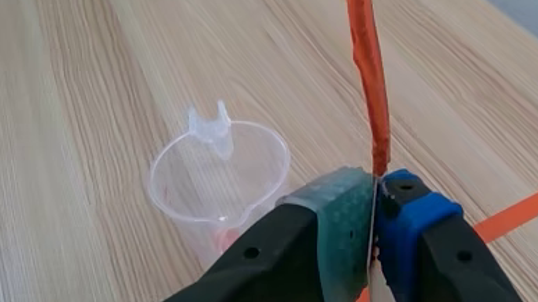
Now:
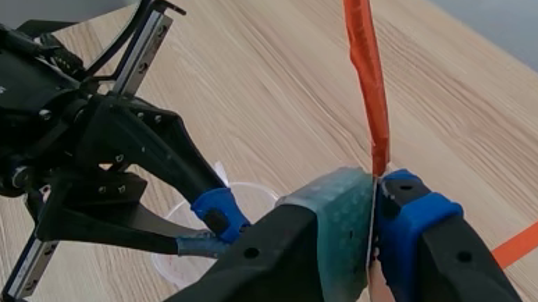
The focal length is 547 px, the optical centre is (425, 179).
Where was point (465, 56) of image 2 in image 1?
[477, 24]
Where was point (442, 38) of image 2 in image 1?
[455, 4]
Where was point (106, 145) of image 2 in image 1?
moved
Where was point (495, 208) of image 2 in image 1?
[500, 174]
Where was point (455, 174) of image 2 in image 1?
[460, 138]
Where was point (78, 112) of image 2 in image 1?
moved
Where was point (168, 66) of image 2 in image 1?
[171, 7]
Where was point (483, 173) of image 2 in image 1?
[489, 139]
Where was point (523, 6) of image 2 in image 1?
out of view
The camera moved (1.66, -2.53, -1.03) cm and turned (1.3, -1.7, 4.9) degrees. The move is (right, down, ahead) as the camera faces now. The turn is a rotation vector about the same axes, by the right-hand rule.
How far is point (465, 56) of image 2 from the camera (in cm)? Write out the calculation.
In image 1: (477, 24)
Lens distortion: small
With the camera's turn undone = (477, 24) rotated by (-1.3, 1.7, -4.9) degrees = (480, 32)
Disparity in y = 32 - 56 = -24 px
Pixels from centre = 32 - 179 = -147 px
Depth = (focal length * move down - pixels from centre * move ahead) / disparity = (547 * (-2.53) - (-147) * (-1.03)) / (-24) = (-1383.91 - 151.41) / (-24) = -1535.32 / (-24) = 64.0 cm
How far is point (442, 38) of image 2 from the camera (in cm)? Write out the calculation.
In image 1: (455, 4)
Lens distortion: small
With the camera's turn undone = (455, 4) rotated by (-1.3, 1.7, -4.9) degrees = (457, 15)
Disparity in y = 15 - 38 = -23 px
Pixels from centre = 15 - 179 = -164 px
Depth = (focal length * move down - pixels from centre * move ahead) / disparity = (547 * (-2.53) - (-164) * (-1.03)) / (-23) = (-1383.91 - 168.92) / (-23) = -1552.83 / (-23) = 67.5 cm
